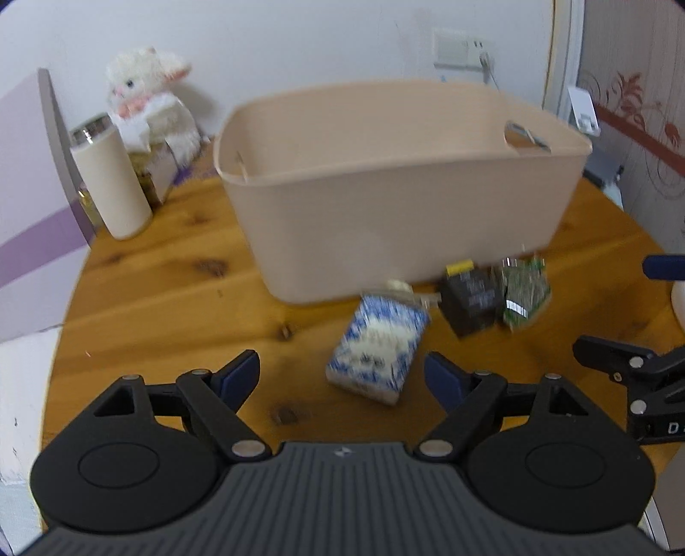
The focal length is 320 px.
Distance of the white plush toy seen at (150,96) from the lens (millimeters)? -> 374 mm.
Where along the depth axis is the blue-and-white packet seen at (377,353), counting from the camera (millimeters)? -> 194 mm.
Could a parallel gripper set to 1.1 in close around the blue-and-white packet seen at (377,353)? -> No.
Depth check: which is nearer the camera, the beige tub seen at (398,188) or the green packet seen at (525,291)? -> The beige tub.
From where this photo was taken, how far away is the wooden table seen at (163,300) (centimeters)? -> 26.5 cm.
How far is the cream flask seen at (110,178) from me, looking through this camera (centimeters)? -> 28.1 cm.
